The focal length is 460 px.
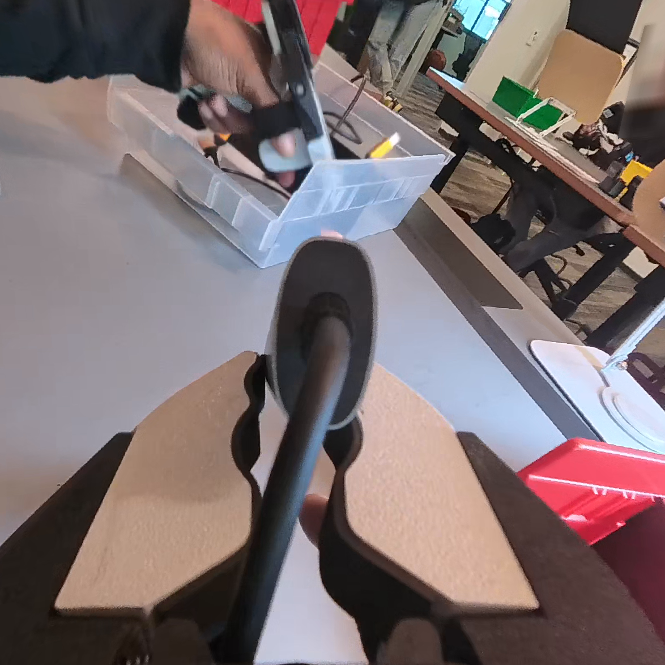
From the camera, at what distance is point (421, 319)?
0.460 metres

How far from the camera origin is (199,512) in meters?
0.072

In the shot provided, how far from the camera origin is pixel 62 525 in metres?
0.067

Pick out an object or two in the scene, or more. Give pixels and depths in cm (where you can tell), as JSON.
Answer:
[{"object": "dark grey hub", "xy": [322, 311], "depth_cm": 7.8}, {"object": "orange plug", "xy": [386, 146]}, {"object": "clear box", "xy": [342, 199]}]

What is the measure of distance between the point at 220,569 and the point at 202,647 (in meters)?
0.011

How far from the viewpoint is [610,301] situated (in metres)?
3.559

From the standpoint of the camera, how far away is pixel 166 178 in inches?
16.98

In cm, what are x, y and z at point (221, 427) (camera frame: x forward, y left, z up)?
(9.2, 2.4, -2.1)

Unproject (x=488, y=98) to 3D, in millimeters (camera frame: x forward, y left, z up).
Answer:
(2382, -712, 1078)

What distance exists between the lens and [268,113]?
1.219 ft

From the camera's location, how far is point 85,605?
0.184 ft

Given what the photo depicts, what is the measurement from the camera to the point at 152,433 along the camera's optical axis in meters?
0.089

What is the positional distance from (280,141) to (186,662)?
1.250 ft
